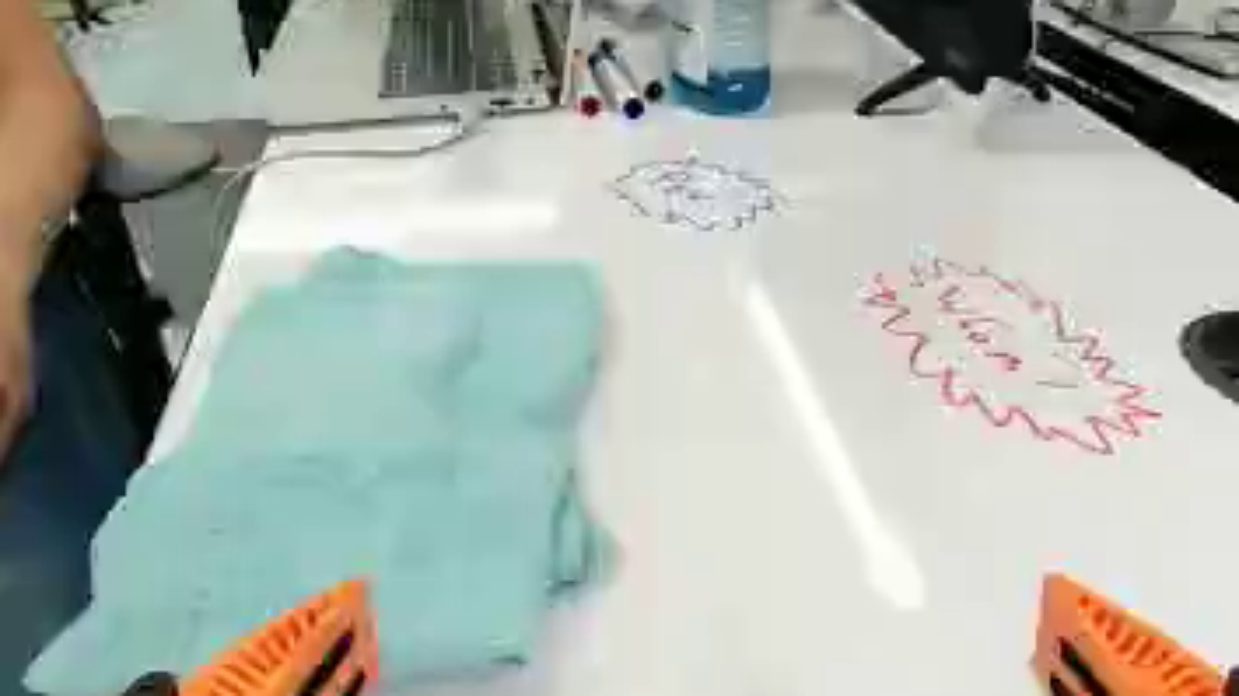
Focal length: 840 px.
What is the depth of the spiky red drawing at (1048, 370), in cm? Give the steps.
Physical size ≈ 15.1 cm
Opposite edges: (859, 292), (1160, 417)
Size in the image = sqrt((1160 - 859)^2 + (417 - 292)^2) = 326 px
Distance from the camera = focal length * physical size / size in the image = 840 * 15.1 / 326 = 38.9 cm
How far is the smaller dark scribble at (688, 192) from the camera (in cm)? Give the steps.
Physical size ≈ 9.9 cm
Opposite edges: (614, 192), (771, 192)
Size in the image = 771 - 614 = 157 px
Distance from the camera = focal length * physical size / size in the image = 840 * 9.9 / 157 = 53.0 cm
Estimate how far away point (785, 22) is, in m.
0.81
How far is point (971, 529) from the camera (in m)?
0.31
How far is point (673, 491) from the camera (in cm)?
32.5
